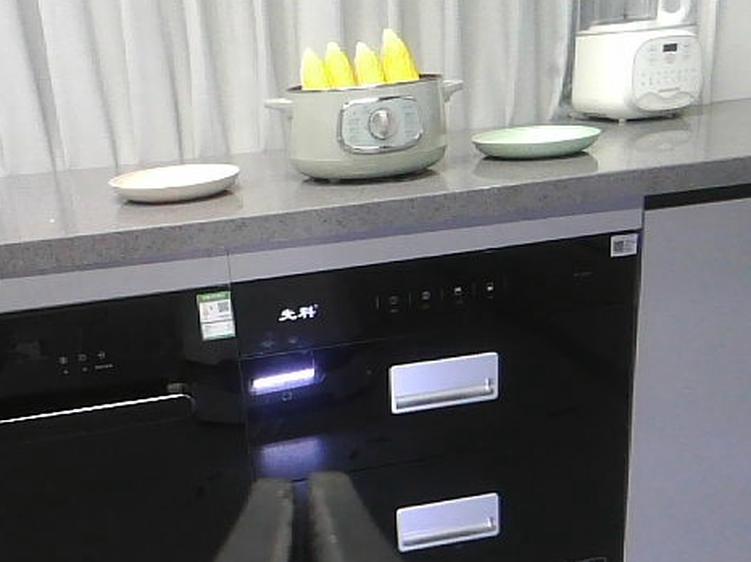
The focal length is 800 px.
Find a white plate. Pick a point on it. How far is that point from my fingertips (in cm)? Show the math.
Where the fingertips would meet: at (298, 530), depth: about 12.0 cm
White plate: at (197, 185), depth: about 113.4 cm
Forward = object depth - fingertip depth = 113.4 - 12.0 = 101.4 cm
Right of the fingertips: about -14.1 cm
Down from the fingertips: about -23.5 cm
Distance = sqrt(forward^2 + right^2 + down^2) = sqrt(101.4^2 + (-14.1)^2 + (-23.5)^2) = 105.0 cm
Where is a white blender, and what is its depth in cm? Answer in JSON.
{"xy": [638, 49], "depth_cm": 147.8}
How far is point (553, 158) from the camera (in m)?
1.227
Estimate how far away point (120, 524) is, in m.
1.149
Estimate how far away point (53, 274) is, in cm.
101.7
